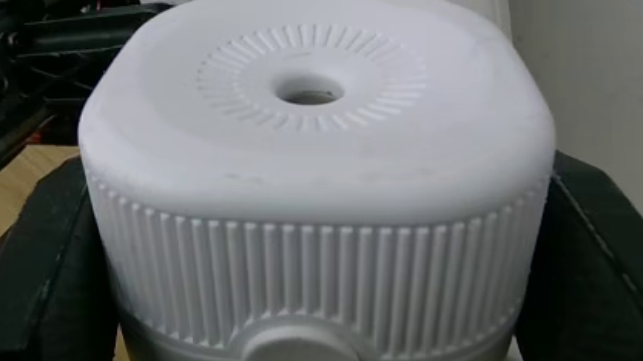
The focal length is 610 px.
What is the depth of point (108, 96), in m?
0.073
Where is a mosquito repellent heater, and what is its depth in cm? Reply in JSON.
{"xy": [313, 175], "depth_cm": 6.0}
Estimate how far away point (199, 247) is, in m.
0.062
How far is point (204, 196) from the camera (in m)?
0.060
